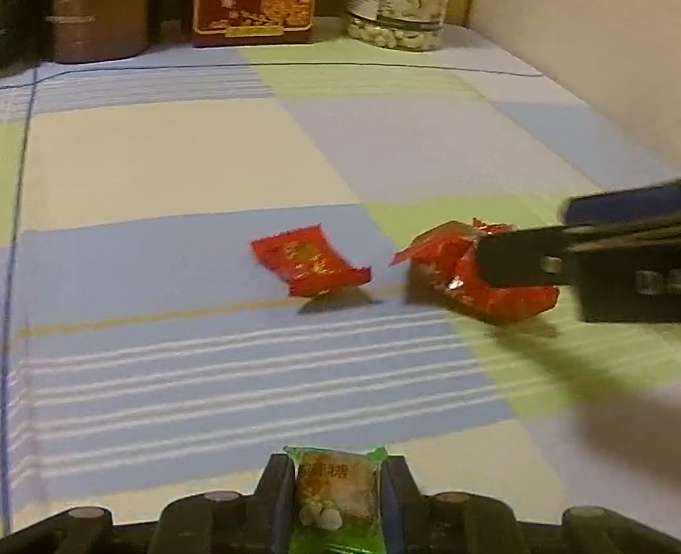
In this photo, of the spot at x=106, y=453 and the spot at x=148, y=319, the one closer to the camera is the spot at x=106, y=453.
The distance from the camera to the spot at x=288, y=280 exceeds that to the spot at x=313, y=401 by 0.034 m.
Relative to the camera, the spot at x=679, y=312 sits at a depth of 0.132 m.
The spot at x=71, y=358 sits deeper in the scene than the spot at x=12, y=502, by 0.050 m.
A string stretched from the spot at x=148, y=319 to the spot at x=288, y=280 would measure 0.057 m.
